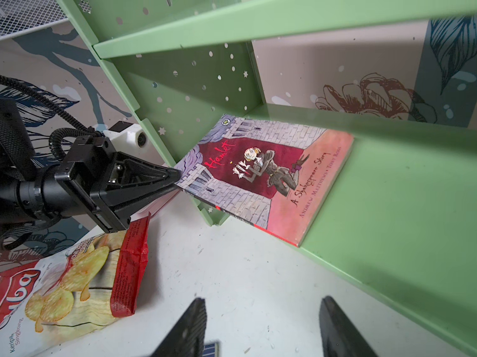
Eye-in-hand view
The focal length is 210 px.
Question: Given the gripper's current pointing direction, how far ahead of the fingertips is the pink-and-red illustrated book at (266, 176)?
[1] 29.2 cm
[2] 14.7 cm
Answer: 2

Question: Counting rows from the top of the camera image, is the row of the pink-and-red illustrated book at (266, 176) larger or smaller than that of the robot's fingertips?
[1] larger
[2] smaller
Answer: 2

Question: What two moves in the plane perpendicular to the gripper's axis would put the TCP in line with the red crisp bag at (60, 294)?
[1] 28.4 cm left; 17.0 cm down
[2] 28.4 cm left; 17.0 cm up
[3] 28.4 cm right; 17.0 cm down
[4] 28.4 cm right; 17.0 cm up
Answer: 1

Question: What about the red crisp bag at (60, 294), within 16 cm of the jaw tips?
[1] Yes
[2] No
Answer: 2

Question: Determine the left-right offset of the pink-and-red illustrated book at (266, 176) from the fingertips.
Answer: 0.2 cm right

